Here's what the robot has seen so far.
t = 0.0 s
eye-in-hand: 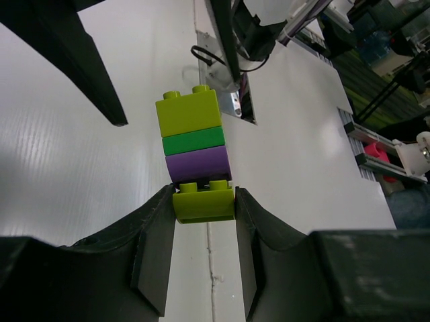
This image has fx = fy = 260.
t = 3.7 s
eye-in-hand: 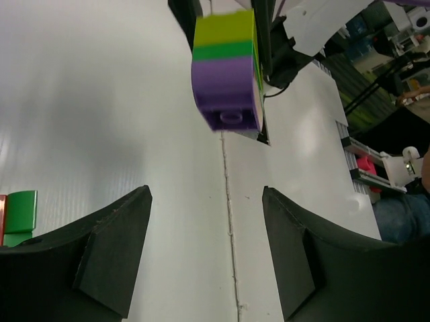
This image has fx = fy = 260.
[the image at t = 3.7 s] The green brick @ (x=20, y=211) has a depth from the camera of 8.4 inches.
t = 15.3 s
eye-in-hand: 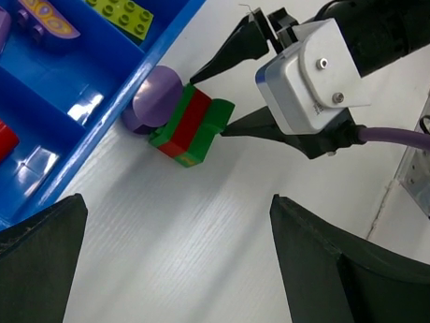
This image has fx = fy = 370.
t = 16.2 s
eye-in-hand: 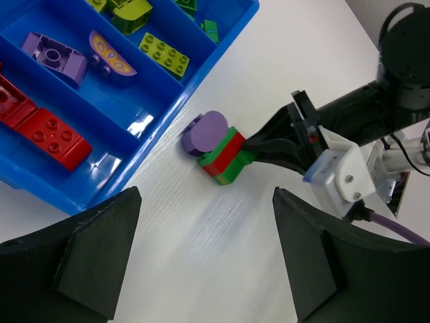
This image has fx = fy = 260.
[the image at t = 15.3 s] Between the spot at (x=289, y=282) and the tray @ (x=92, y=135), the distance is 6.4 inches.
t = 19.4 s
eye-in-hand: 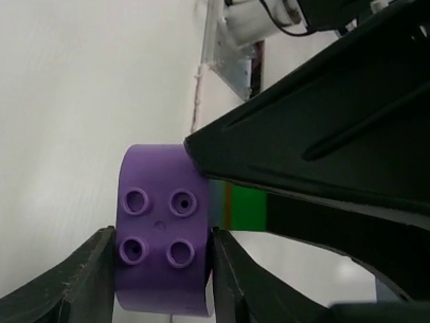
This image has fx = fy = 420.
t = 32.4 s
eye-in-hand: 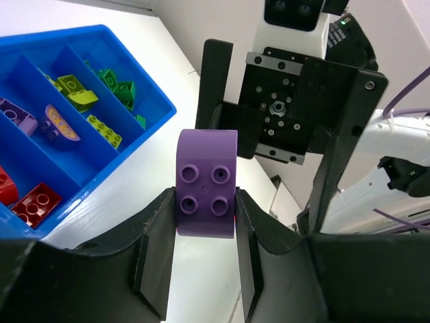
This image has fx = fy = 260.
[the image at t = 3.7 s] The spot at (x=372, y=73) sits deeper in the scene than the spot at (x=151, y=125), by 153.5 inches.
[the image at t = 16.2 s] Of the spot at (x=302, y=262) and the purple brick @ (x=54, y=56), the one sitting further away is the purple brick @ (x=54, y=56).
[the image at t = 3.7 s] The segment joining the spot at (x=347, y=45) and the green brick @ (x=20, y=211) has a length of 72.6 inches.
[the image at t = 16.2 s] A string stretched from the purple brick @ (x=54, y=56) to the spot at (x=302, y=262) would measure 12.1 inches.
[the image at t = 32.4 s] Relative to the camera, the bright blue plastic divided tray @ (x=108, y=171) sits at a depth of 12.9 inches.
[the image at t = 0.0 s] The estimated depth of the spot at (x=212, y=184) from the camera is 5.4 inches.
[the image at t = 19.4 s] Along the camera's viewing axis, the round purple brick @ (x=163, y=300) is 5.4 inches out.
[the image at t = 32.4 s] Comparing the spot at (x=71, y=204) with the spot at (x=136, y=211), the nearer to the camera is the spot at (x=71, y=204).
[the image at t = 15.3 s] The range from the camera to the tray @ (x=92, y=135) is 9.3 inches.
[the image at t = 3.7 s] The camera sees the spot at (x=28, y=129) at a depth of 10.6 inches.
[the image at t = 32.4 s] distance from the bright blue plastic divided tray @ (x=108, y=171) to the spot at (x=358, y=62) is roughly 12.0 inches
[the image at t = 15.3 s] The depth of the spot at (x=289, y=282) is 5.0 inches.
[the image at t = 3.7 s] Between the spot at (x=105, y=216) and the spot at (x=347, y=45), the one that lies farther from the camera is the spot at (x=347, y=45).
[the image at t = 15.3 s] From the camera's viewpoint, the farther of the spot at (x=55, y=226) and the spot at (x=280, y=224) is the spot at (x=280, y=224).
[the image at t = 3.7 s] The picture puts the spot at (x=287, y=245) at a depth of 4.0 inches.
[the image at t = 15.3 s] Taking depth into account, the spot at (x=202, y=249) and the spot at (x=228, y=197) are 2.4 inches apart.
